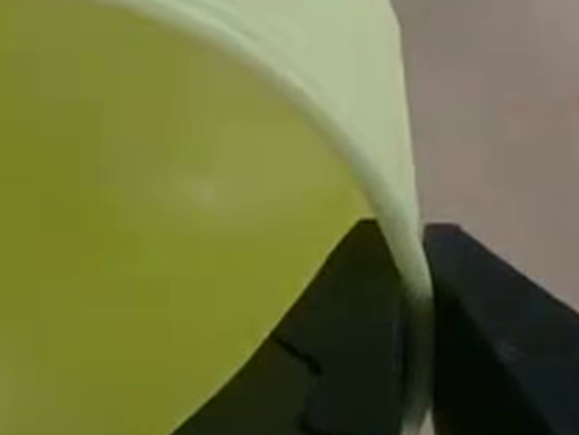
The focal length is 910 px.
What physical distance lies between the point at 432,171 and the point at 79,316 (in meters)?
0.213

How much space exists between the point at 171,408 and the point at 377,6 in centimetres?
6.6

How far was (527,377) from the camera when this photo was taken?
7.1 centimetres

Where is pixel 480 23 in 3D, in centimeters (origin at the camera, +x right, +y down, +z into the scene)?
(7.4, -7.5, 34.3)

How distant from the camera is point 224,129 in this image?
152 mm

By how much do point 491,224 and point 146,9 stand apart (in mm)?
268

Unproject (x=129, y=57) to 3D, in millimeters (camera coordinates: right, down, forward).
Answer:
(-26, -26, 146)

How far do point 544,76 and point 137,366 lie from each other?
0.239m

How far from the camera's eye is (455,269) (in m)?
0.093

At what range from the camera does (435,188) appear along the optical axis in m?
0.338

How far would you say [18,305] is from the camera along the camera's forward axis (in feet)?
0.473

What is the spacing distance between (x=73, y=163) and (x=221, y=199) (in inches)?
0.98

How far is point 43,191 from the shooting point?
150 mm

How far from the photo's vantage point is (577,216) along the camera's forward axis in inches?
12.90

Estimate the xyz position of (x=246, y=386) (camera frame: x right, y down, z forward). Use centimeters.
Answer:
(-0.3, 1.2, 6.9)

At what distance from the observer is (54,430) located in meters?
0.134

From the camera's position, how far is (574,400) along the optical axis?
0.220 ft

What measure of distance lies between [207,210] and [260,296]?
0.061 ft
